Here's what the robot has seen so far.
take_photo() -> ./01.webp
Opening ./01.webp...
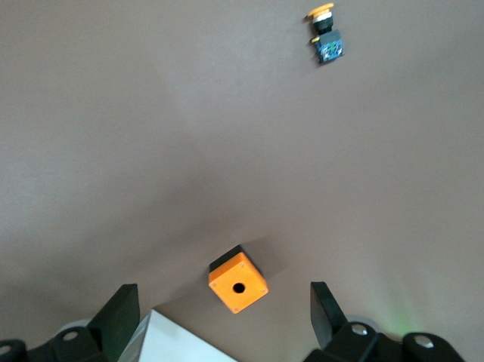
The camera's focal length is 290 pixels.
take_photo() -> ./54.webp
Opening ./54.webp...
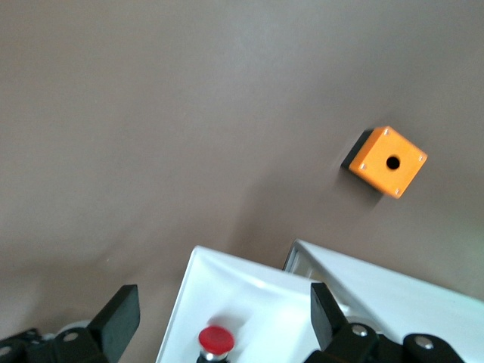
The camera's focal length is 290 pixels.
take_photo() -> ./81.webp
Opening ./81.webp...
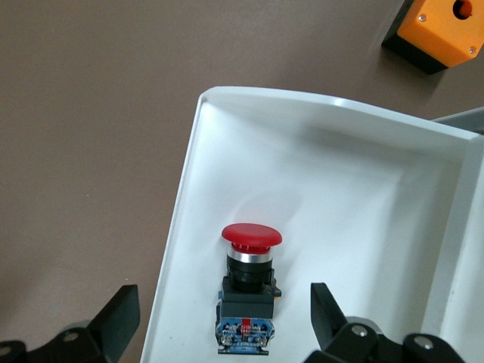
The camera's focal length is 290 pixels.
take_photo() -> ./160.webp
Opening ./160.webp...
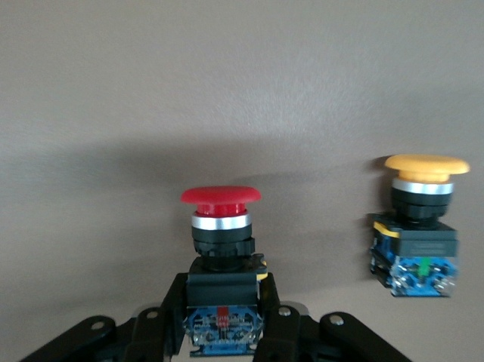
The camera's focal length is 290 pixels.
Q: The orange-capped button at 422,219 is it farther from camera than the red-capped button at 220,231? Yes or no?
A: Yes.
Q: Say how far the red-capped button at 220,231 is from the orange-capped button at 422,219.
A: 10.8 cm.
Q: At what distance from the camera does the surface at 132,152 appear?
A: 17.1 cm.
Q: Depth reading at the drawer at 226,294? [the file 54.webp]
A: 31.8 cm.
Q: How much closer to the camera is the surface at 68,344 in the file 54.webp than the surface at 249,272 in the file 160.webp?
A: 3.7 cm.
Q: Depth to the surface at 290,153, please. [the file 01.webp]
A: 50.7 cm.
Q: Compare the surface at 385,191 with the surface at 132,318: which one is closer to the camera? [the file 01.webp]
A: The surface at 132,318.
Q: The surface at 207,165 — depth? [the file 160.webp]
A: 17.3 cm.
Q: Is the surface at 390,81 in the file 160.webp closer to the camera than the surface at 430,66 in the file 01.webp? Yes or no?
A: Yes.
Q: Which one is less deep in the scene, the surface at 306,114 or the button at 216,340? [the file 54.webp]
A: The button at 216,340.
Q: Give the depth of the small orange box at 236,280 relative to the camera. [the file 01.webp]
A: 48.8 cm.
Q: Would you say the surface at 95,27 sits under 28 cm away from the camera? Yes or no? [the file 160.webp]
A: Yes.
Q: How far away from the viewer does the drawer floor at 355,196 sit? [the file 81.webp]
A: 21.4 cm.
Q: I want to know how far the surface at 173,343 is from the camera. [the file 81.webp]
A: 20.6 cm.
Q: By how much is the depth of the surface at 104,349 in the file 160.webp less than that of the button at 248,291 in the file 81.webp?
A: 7.9 cm.
